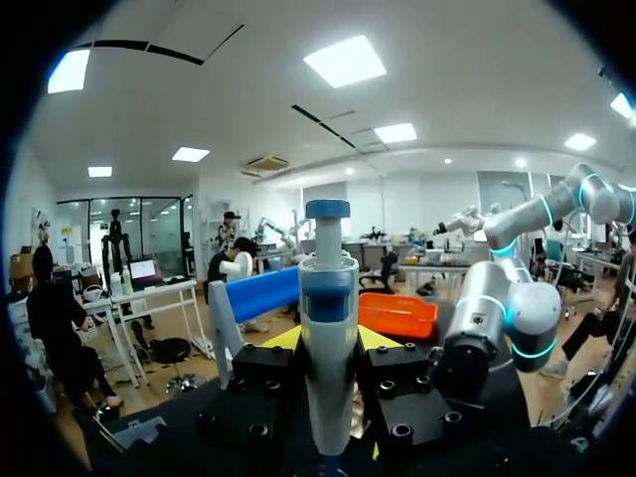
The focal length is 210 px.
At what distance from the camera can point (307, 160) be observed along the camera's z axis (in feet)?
13.696

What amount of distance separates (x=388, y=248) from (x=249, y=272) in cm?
330.6

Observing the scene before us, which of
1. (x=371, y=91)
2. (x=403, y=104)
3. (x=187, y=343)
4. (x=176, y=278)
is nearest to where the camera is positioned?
(x=187, y=343)

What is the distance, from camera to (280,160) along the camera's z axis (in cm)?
395.9

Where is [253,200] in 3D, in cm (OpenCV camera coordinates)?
(-200.0, -130.8, 533.7)

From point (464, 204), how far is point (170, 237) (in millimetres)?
7661

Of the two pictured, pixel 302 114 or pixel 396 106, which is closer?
pixel 396 106

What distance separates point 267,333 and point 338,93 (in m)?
2.798

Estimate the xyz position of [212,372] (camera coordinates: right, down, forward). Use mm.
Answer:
(-972, 1034, 1350)

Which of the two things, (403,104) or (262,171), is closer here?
(403,104)

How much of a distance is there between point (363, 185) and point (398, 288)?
302.3cm

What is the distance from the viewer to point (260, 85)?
160.6 cm

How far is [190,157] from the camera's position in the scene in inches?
115.72

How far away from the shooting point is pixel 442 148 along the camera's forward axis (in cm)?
311.2

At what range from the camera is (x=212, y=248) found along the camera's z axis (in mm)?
4091

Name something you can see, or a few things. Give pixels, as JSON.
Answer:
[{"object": "pipette", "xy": [328, 329]}]

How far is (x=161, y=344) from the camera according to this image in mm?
1054

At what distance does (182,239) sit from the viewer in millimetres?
4828
